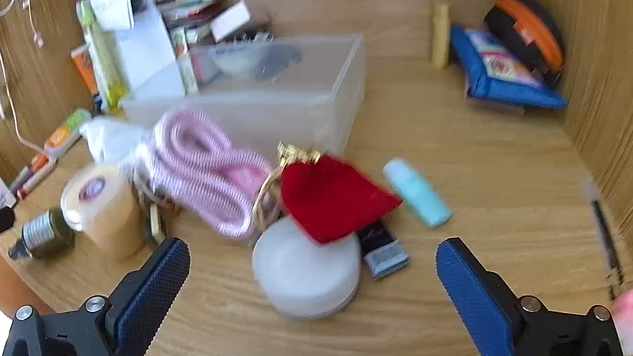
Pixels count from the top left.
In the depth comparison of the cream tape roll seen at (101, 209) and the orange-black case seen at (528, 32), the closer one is the cream tape roll.
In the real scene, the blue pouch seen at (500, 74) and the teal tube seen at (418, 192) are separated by 18.3 centimetres, point to point.
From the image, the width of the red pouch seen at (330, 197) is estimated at 6.9 centimetres.
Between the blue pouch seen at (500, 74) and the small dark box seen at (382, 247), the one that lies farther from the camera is the blue pouch.
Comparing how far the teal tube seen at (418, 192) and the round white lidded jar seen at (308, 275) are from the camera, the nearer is the round white lidded jar.
